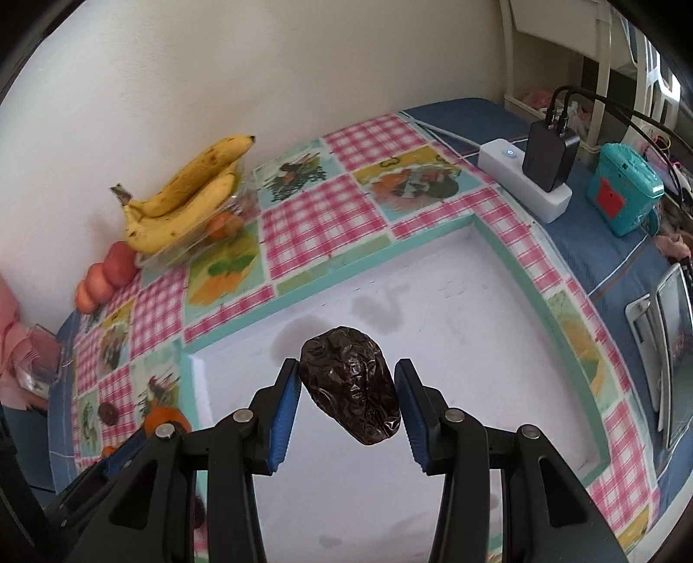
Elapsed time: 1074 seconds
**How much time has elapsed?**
The elapsed time is 1074 seconds.

**Between the dark wrinkled fruit at column 351, row 389 and the power strip at column 524, row 184, which is further from where the shot was taken?**
power strip

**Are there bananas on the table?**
Yes, there are.

**distance camera the surface at column 165, row 247
Report lengths in millimeters.**
256

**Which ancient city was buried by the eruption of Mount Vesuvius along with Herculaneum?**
Pompeii

**Please tell me the depth of the surface at column 425, row 511 as seen from the camera. Report lengths in millimeters.**
135

**Which one is more distant from the lens: the surface at column 451, row 110 or the surface at column 452, row 430?**
surface at column 451, row 110

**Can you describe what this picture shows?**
A black gripper with blue pads is around a dark, wrinkled, oval object above a white tray with a teal rim, on a table with a pink checked cloth, bananas and other fruit.

